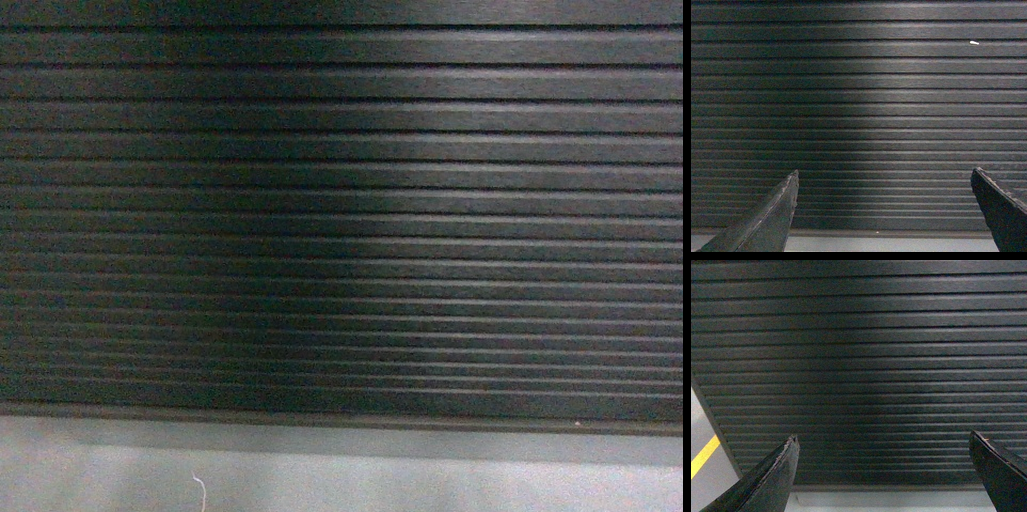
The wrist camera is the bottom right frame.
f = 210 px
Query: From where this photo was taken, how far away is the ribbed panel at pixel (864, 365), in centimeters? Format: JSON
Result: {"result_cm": 33.3}
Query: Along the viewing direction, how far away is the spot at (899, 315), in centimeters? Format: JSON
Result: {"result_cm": 29.9}
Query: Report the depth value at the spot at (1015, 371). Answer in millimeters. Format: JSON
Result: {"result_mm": 333}
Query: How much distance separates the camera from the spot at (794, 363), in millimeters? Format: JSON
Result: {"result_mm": 335}
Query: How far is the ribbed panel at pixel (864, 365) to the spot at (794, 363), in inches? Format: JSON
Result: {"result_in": 4.4}
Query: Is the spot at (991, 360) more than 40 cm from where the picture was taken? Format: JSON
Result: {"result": false}
